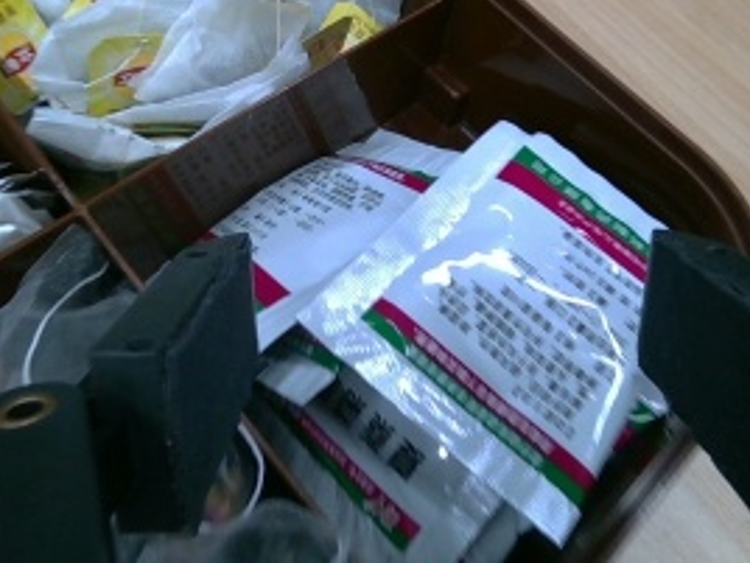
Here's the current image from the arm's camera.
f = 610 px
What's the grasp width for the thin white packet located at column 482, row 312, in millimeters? ~64 millimeters.
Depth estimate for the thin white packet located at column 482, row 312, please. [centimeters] ~13.6 centimeters.
